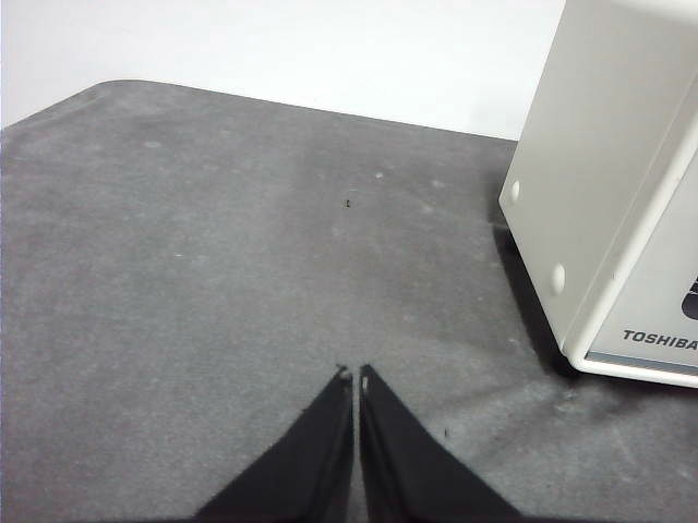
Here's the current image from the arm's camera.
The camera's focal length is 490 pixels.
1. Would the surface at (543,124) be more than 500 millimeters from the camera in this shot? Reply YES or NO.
NO
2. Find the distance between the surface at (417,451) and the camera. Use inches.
3.1 inches
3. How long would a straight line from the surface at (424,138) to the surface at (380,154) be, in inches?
4.0 inches
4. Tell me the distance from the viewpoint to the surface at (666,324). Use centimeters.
25.7 centimeters
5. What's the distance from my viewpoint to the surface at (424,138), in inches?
25.9 inches
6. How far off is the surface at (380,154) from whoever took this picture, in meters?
0.588 meters
